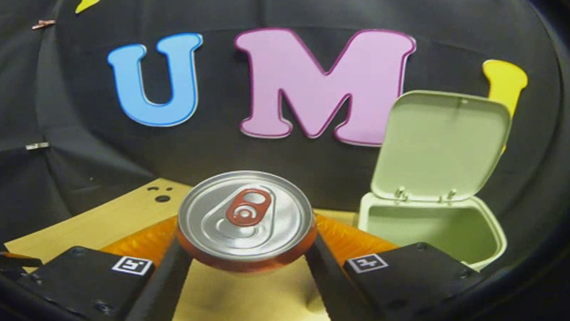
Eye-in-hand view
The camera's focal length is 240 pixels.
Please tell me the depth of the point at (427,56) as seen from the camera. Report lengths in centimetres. 34.6cm
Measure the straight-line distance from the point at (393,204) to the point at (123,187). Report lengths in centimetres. 104.4cm
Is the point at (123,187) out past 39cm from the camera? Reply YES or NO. YES
